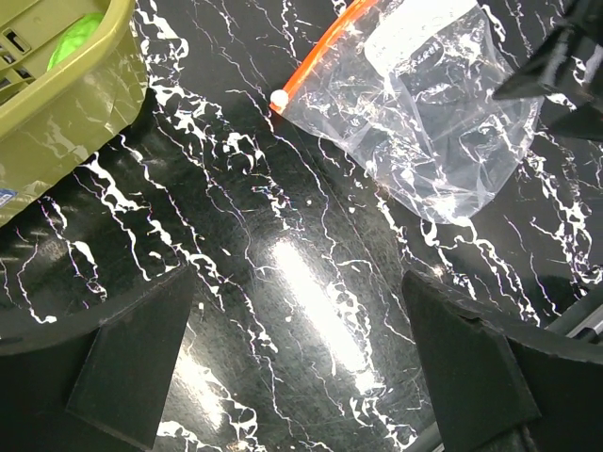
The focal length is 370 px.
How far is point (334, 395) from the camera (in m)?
0.391
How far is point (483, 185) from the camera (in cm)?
44.5
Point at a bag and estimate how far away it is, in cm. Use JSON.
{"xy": [433, 114], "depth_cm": 43.6}
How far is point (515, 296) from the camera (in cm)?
44.6
